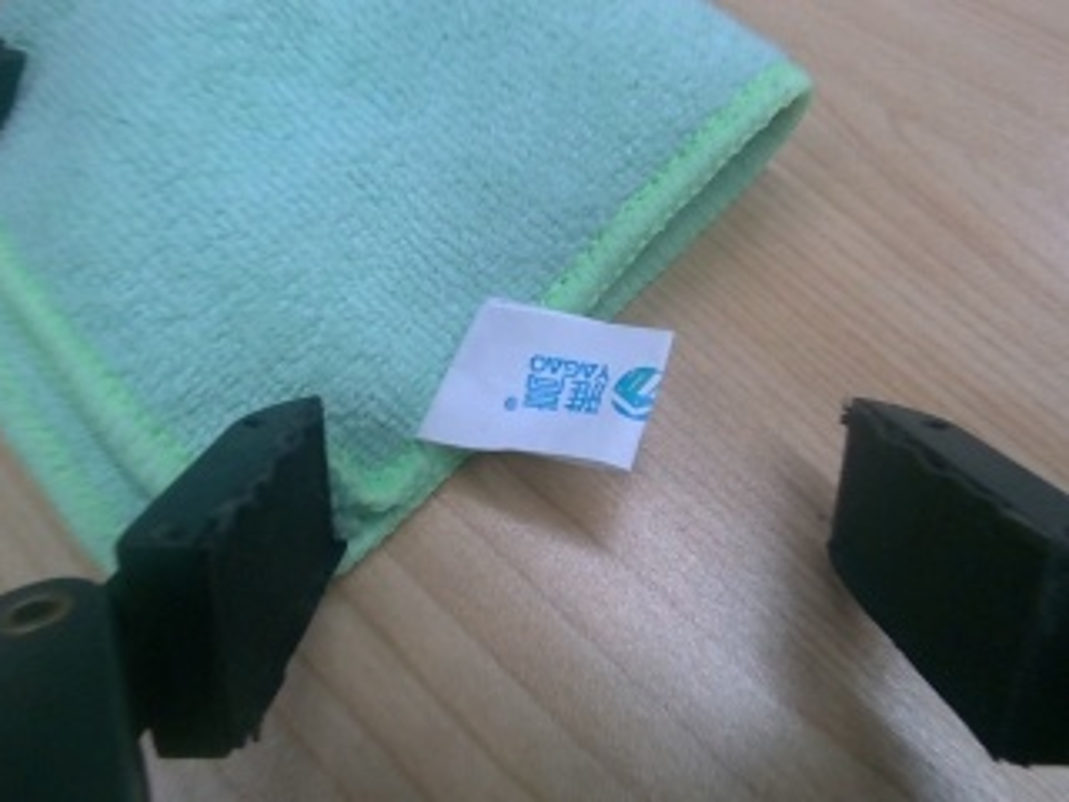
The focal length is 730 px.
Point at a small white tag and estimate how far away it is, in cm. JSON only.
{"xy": [549, 392], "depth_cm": 8.9}
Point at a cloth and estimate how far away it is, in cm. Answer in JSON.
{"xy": [278, 175], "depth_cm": 10.2}
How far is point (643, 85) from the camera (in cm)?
9.8
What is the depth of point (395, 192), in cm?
10.0
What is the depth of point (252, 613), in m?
0.068
